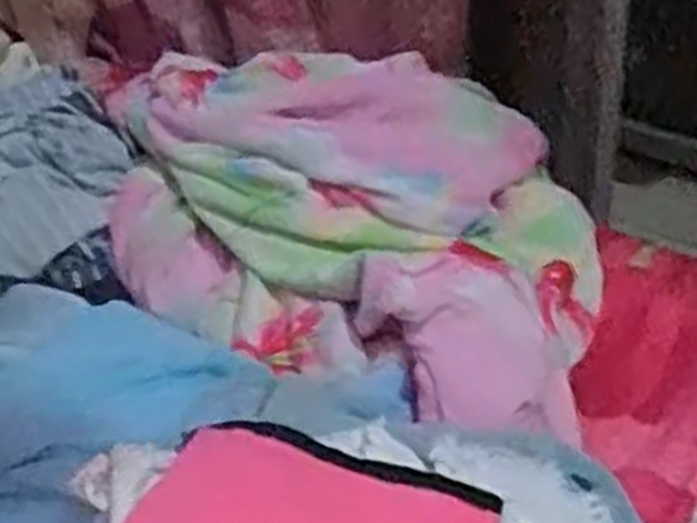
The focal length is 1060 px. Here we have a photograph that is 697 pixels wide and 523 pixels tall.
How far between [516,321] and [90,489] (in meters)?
0.344

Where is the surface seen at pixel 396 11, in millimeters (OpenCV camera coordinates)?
(54, -281, 1186)

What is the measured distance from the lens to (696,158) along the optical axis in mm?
1928

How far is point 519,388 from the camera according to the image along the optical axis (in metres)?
0.741

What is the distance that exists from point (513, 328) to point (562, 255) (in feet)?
0.521

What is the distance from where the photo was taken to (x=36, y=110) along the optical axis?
101.3 centimetres

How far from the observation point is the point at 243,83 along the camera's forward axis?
3.093 feet

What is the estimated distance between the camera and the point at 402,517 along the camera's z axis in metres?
0.591

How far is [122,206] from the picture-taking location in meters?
0.974

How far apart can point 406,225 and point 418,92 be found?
132 millimetres

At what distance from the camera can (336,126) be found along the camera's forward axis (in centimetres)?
90.2

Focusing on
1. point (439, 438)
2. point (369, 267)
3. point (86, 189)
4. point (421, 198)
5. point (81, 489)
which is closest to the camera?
point (81, 489)

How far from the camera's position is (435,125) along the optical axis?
0.922 m

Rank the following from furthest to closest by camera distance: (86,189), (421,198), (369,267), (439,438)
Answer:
1. (86,189)
2. (421,198)
3. (369,267)
4. (439,438)

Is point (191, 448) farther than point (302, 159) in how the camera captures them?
No

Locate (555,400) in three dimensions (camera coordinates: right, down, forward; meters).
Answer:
(0.146, 0.098, 0.750)

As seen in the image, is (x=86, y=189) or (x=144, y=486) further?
(x=86, y=189)

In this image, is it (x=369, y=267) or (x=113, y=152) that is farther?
(x=113, y=152)

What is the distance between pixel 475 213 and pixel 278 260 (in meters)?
0.176

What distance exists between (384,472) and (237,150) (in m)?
0.373

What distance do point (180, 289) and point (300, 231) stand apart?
132 millimetres

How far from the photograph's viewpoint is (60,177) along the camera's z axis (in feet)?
3.219

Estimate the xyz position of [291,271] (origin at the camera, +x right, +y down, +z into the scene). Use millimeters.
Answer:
(-47, 9, 873)
